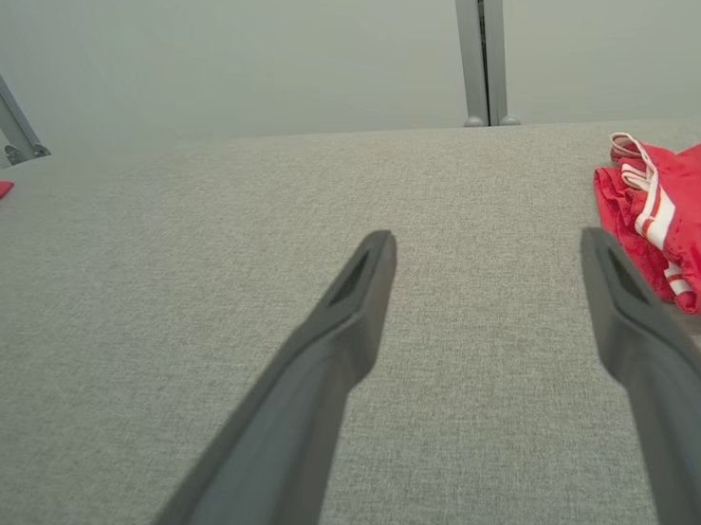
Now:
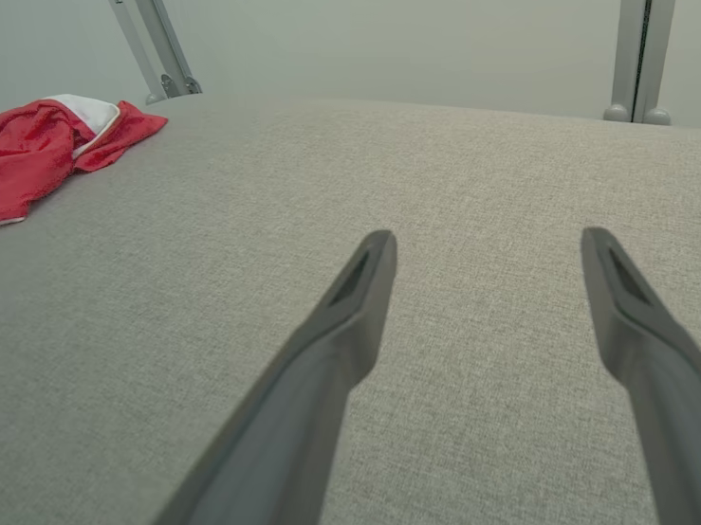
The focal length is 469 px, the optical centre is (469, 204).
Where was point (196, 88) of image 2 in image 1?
[45, 152]
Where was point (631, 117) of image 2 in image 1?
[487, 126]
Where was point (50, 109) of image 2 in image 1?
out of view
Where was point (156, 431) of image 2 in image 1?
[25, 448]
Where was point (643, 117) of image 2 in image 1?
[497, 126]
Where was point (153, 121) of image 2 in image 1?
out of view
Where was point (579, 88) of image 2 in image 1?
[436, 107]
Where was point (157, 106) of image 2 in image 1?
[1, 173]
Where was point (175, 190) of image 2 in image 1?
[26, 244]
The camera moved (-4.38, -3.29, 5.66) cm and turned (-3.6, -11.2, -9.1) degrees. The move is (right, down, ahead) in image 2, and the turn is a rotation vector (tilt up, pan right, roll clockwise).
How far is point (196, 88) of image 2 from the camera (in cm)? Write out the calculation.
In image 1: (45, 152)
Lens distortion: too large to triangulate
Depth ≈ 109.9 cm
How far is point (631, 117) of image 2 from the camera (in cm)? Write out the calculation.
In image 1: (487, 126)
Lens distortion: small
Without the rotation = (487, 126) rotated by (3.6, 11.2, 9.1) degrees = (596, 104)
Shift in x = 596 - 631 = -35 px
Pixels from centre = 596 - 469 = 127 px
Depth = (focal length × move right - pixels from centre × move ahead) / shift = (469 × (-4.38) - 127 × 5.66) / (-35) = (-2054.22 - 718.82) / (-35) = -2773.04 / (-35) = 79.2 cm
